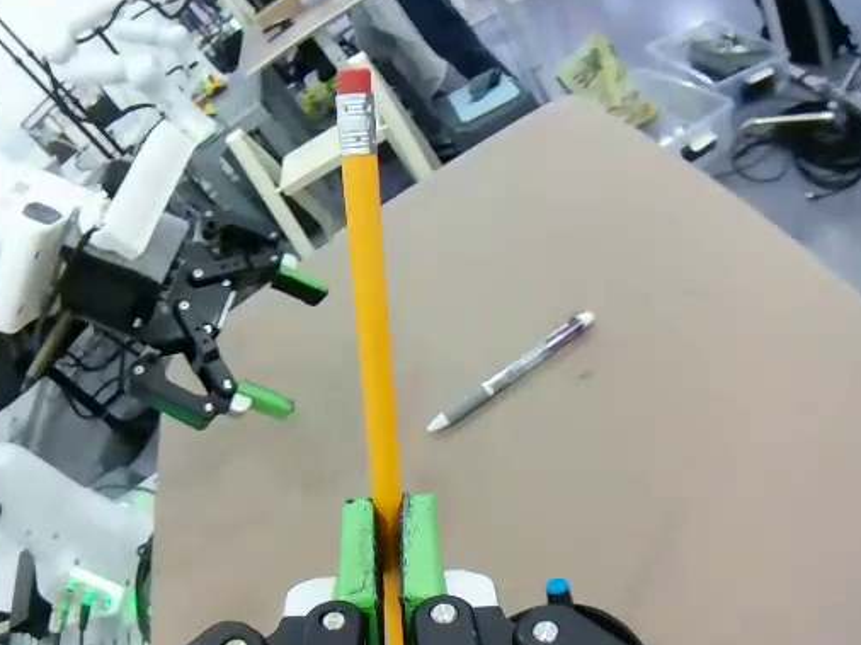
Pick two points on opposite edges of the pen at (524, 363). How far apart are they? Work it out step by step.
Physical span ≈ 14.0 cm
Edges: (430, 431), (591, 315)
Apparent span = √((591 - 430)² + (431 - 315)²) = 198 px
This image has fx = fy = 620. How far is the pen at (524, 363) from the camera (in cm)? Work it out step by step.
Distance = focal length × physical span / apparent span = 620 × 14.0 / 198 = 43.8 cm
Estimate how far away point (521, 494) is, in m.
0.372
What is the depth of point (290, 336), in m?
0.615
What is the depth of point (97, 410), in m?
2.461
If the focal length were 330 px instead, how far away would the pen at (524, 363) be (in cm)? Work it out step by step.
Distance = focal length × physical span / apparent span = 330 × 14.0 / 198 = 23.3 cm
